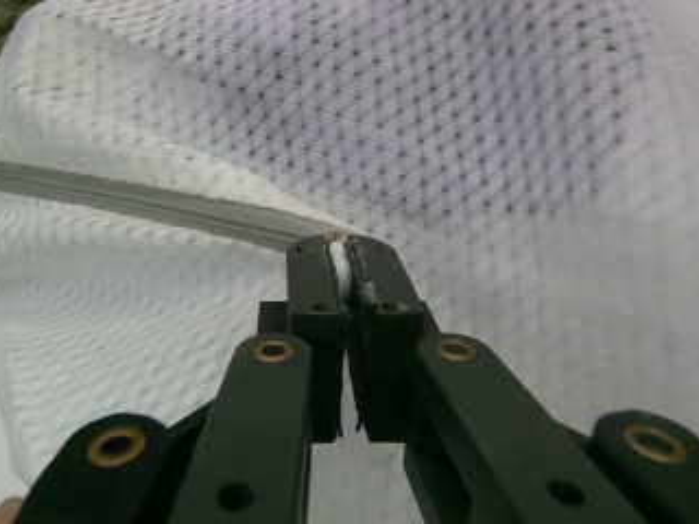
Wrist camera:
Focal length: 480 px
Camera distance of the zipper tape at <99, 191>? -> 14.9cm
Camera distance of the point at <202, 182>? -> 13.6cm
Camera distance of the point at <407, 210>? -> 12.6cm
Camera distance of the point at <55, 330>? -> 15.9cm
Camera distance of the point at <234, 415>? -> 5.6cm
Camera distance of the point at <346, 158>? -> 13.2cm
